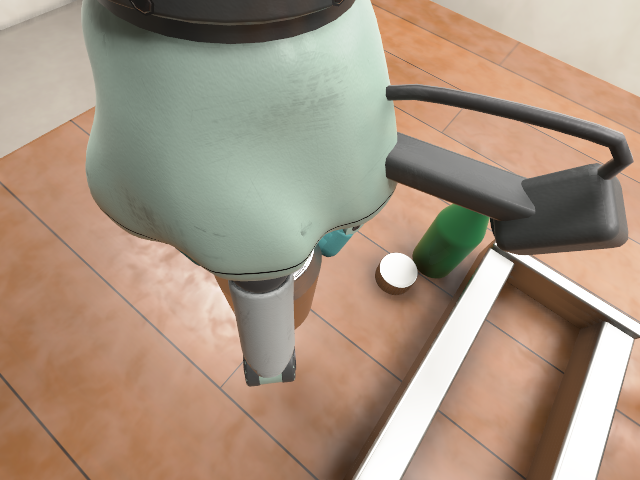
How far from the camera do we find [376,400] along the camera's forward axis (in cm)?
40.4

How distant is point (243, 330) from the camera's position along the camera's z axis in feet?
0.36

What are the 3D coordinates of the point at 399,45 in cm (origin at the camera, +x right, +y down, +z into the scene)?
(17.7, -43.4, 76.5)

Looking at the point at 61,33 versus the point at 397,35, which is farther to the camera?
the point at 61,33

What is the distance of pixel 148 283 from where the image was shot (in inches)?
17.72

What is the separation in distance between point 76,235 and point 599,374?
2.245 feet

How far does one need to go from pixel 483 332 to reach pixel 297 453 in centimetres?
27.8

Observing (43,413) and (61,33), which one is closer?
(43,413)

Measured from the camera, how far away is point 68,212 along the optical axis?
1.612 feet

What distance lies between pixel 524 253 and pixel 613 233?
22 mm

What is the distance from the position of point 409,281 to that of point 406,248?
2.82 inches

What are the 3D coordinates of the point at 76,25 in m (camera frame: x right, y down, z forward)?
(-1.468, -1.294, 2.067)

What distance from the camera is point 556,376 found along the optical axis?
436mm

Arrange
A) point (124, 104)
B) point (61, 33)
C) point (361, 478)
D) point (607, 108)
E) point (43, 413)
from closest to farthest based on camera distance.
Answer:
point (124, 104)
point (361, 478)
point (43, 413)
point (607, 108)
point (61, 33)

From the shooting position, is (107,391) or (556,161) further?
(556,161)

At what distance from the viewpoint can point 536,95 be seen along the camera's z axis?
0.72 metres

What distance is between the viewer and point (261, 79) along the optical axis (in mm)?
61

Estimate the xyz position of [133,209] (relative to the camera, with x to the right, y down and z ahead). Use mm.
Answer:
(-43, -7, 80)

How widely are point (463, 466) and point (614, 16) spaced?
240.9 cm

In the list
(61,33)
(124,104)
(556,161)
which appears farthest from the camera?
(61,33)

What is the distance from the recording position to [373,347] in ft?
1.42

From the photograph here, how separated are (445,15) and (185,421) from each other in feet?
3.27

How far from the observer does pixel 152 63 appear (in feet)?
0.19
